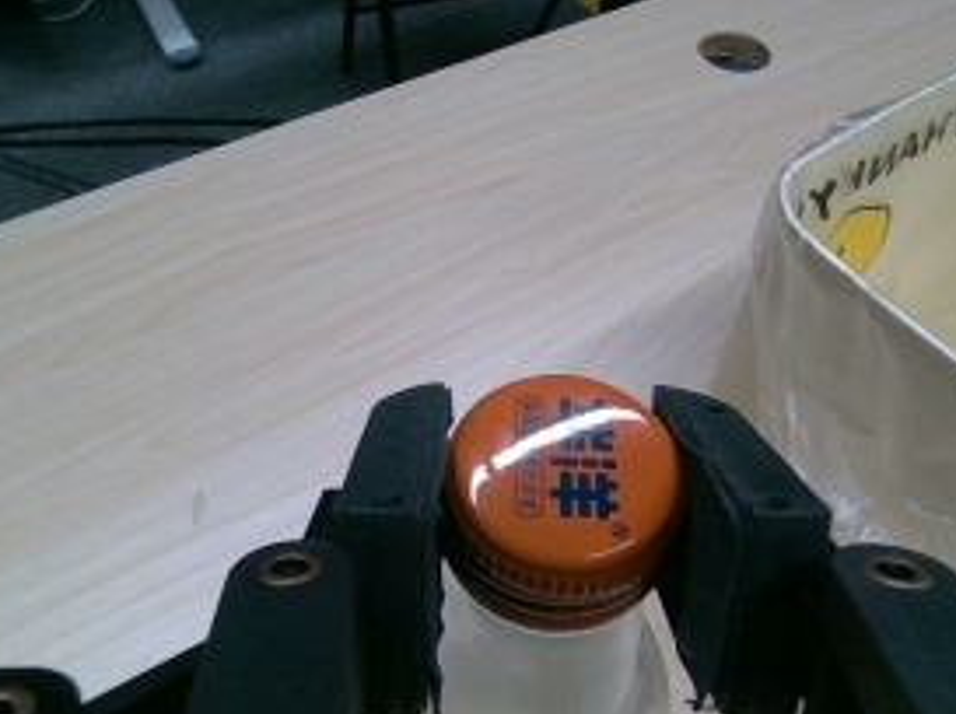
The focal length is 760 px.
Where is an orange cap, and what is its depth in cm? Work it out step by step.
Location: (562, 488)
Endpoints: (563, 376), (563, 628)
Size in the image = 628 − 376 = 252 px
True size ≈ 3.1 cm
Depth = focal length × true size / size in the image = 760 × 3.1 / 252 = 9.3 cm
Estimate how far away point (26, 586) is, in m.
0.299
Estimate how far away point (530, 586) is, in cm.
8.4
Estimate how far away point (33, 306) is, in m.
0.379
